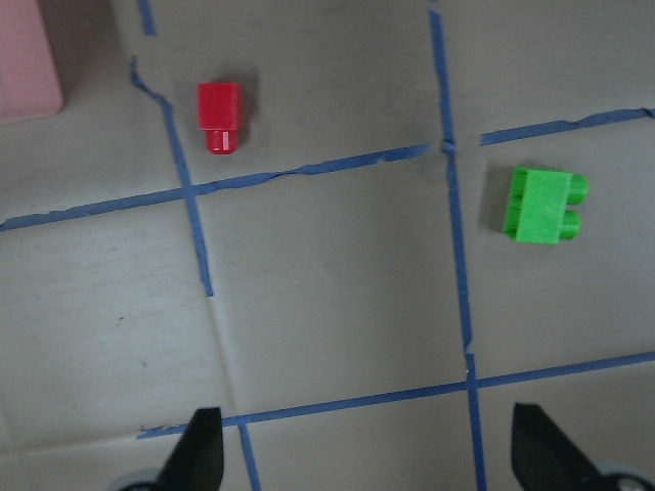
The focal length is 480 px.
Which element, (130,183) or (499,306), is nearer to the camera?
(130,183)

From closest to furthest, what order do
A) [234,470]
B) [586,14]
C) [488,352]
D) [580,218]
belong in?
[586,14] → [580,218] → [488,352] → [234,470]

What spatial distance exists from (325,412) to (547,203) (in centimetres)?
29.5

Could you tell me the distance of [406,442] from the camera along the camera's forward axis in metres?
0.500

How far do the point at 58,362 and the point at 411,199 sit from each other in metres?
0.387

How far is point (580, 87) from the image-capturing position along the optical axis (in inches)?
16.23

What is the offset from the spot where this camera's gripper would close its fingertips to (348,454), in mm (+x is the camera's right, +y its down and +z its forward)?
(8, 164, 345)

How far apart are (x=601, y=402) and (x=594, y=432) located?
0.115 feet

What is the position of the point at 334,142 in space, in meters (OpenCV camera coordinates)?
(0.004, -0.092, 0.424)

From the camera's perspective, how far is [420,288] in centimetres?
45.8

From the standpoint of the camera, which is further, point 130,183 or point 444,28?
point 130,183

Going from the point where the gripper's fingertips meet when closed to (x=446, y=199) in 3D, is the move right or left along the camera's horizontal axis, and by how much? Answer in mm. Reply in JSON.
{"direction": "right", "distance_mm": 96}

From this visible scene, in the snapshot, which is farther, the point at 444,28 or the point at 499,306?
the point at 499,306

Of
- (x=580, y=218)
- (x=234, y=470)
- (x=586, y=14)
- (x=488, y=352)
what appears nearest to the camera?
(x=586, y=14)

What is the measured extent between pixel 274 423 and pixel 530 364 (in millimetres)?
268

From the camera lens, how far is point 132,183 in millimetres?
434

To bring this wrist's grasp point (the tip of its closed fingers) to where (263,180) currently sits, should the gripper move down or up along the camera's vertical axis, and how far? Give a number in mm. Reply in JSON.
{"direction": "up", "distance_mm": 117}

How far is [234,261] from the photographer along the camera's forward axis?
45.2 centimetres

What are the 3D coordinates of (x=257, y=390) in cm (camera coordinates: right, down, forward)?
(-7.4, 14.8, 48.6)

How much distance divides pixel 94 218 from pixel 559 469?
17.10 inches

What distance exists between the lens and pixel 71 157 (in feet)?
1.406

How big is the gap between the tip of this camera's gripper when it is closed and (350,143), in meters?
0.303

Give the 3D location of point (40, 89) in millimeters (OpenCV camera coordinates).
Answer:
(-252, -136, 413)

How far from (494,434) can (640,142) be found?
31.7 centimetres

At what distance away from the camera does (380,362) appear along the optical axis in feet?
1.568

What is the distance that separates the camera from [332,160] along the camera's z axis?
0.428 m

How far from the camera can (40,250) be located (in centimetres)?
45.0
